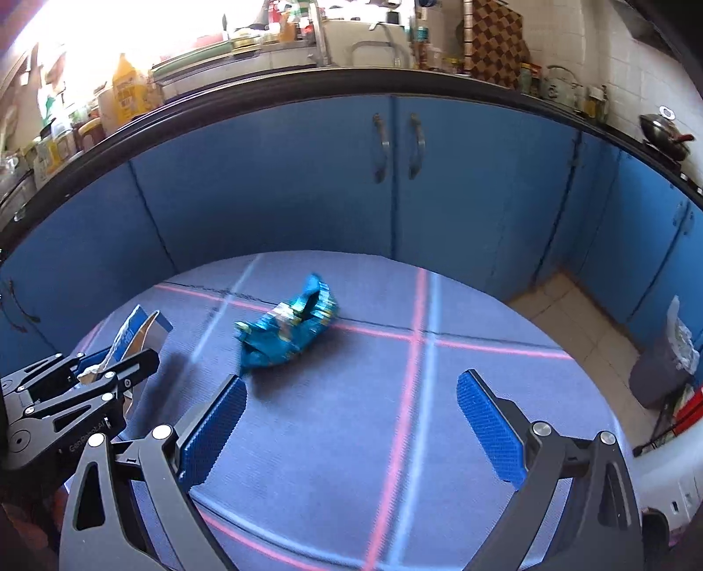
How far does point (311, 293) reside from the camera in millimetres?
189

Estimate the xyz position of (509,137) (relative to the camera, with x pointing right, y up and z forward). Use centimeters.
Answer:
(34.2, 34.7, 43.1)

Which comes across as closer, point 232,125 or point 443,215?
point 232,125

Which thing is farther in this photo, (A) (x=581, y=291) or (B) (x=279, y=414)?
(A) (x=581, y=291)

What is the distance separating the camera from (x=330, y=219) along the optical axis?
41.1cm

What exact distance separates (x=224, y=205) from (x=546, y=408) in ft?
1.344

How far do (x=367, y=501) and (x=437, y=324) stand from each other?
131mm

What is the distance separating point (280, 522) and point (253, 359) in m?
0.101

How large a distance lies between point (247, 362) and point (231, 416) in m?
0.068

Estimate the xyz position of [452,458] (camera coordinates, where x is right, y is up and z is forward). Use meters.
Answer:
(0.057, -0.091, 0.126)

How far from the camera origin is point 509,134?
42.5 cm

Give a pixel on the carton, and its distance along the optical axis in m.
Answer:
(136, 330), 0.155 m

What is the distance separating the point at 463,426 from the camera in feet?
0.455

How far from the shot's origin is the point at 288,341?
0.554 feet

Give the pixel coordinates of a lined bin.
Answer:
(664,369)

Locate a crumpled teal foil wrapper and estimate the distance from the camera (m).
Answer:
(286,334), 0.168 m

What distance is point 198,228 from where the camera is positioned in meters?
0.326

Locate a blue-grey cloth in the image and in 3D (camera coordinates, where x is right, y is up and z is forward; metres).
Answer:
(418, 439), at (0.038, -0.081, 0.137)

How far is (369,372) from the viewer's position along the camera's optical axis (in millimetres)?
170

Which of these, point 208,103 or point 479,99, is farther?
point 479,99

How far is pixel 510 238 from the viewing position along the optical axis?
0.676 metres
